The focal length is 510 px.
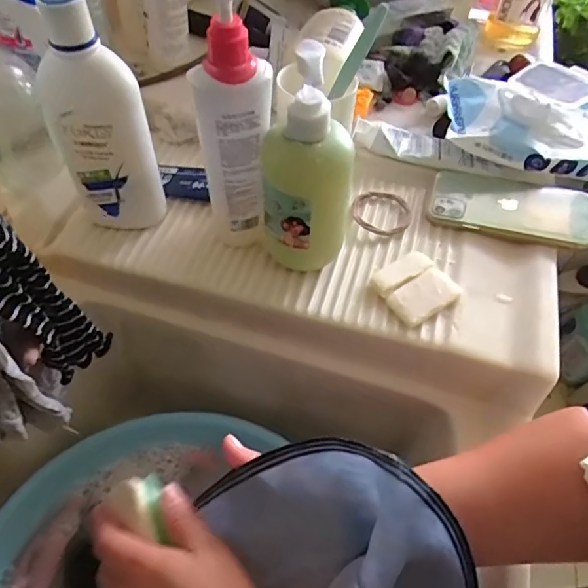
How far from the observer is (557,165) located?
51.1 centimetres

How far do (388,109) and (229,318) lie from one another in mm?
325

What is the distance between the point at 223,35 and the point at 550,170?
0.360 metres

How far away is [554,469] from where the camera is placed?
300 mm

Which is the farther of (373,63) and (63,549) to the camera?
(373,63)

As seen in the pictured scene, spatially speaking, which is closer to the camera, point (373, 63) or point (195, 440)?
point (195, 440)

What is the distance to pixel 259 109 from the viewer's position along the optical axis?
0.367 meters

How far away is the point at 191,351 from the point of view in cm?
49.5

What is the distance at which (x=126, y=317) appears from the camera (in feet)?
1.570

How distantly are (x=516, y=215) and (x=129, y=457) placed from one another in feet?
1.445

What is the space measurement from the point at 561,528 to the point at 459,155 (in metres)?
0.361

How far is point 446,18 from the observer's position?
0.673 meters

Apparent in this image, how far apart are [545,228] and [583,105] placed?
19.0 centimetres

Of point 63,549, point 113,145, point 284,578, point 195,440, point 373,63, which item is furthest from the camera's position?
point 373,63

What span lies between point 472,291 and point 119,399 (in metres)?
0.398

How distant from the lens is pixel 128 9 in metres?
0.577

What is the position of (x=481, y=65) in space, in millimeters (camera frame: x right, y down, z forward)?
(255, -311, 692)

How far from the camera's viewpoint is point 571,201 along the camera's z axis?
502 millimetres

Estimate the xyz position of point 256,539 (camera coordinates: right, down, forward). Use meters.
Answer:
(-0.023, 0.152, 0.316)

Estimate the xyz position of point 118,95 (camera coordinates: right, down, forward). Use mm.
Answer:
(-132, -149, 382)

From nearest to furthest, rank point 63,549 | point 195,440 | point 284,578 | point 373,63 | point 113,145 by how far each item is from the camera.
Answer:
1. point 284,578
2. point 113,145
3. point 63,549
4. point 195,440
5. point 373,63

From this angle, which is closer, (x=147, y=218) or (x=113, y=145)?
(x=113, y=145)

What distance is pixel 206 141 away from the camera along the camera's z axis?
15.14 inches
